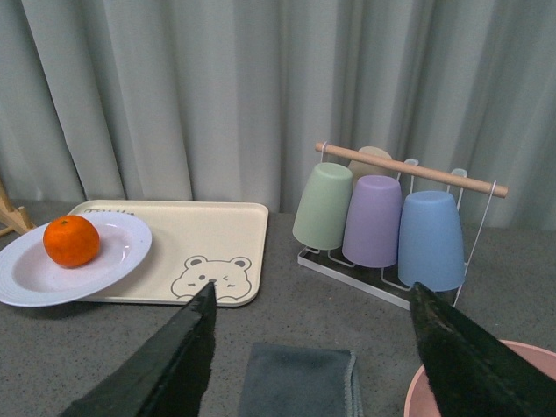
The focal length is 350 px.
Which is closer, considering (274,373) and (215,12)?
(274,373)

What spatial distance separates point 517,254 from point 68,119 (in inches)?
31.79

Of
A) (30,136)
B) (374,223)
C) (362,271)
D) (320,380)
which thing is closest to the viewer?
(320,380)

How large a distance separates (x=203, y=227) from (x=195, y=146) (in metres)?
0.15

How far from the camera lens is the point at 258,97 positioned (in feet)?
1.93

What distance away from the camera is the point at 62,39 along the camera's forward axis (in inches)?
21.61

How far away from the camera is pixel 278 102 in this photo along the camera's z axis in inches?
23.92

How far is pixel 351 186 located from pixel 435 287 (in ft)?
0.52

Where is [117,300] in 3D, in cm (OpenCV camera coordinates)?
(-21.8, 12.4, 46.9)

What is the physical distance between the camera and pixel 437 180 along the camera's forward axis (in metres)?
0.43

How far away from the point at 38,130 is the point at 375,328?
0.68 metres

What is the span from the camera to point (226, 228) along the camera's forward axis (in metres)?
0.63

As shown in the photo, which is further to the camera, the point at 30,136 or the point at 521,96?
the point at 30,136

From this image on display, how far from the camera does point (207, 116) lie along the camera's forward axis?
618mm

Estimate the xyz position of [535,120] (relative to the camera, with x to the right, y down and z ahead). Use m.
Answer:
(0.421, -0.144, 0.566)

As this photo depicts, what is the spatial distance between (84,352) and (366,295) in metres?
0.36

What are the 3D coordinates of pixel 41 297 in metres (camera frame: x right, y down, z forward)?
(-0.303, 0.114, 0.443)

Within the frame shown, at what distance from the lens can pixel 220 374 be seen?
38.2cm

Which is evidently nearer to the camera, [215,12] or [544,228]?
[215,12]

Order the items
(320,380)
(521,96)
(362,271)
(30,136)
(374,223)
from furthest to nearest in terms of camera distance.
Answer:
(30,136) > (521,96) > (362,271) > (374,223) > (320,380)

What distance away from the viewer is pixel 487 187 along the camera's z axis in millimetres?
396

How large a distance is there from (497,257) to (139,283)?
57.0cm

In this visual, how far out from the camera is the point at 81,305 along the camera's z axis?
47.4 cm
